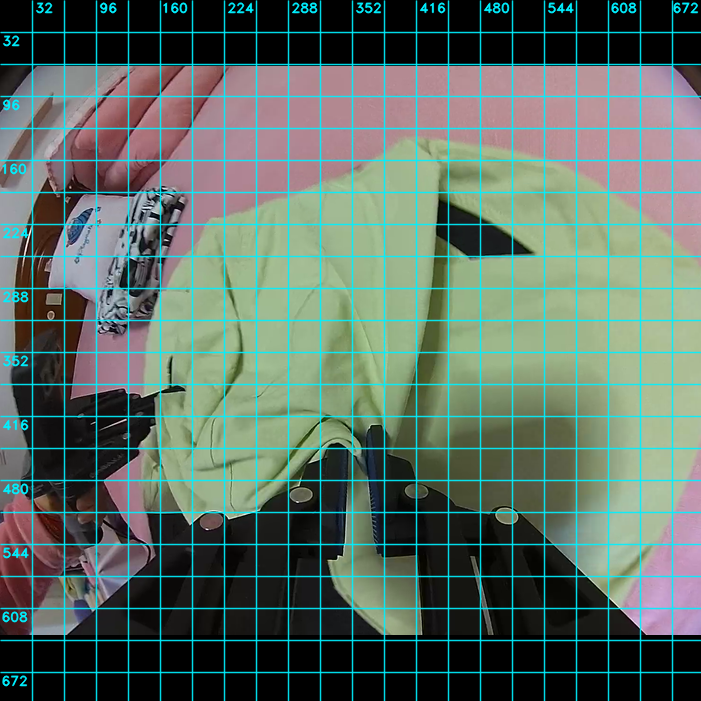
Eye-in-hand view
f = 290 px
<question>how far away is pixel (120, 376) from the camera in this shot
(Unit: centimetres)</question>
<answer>48.4</answer>
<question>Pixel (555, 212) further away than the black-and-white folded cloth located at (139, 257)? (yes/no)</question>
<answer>No.</answer>
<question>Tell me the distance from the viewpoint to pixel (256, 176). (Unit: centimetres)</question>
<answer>30.8</answer>
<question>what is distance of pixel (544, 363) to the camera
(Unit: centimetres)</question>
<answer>13.4</answer>
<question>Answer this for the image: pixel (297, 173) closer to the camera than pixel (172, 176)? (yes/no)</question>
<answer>Yes.</answer>
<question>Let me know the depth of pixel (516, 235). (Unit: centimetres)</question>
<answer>14.9</answer>
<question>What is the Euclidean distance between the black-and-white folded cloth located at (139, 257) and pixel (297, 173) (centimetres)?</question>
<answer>34.6</answer>
